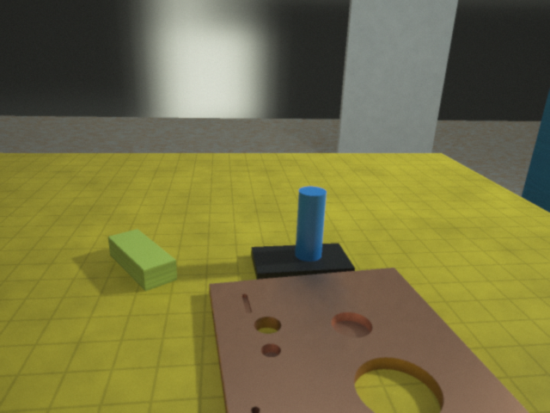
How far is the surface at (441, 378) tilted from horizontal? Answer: 1 degree
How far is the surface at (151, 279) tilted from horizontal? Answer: 90 degrees
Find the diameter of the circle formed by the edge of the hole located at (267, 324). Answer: 1.8 centimetres
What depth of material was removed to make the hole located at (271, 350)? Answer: 0.7 centimetres
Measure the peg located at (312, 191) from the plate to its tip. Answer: 6.0 centimetres
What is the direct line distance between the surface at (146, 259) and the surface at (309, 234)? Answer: 13.4 centimetres
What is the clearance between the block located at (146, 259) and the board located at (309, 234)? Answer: 6.4 centimetres
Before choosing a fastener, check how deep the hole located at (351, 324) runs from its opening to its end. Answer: 0.7 centimetres
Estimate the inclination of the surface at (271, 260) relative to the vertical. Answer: 90 degrees
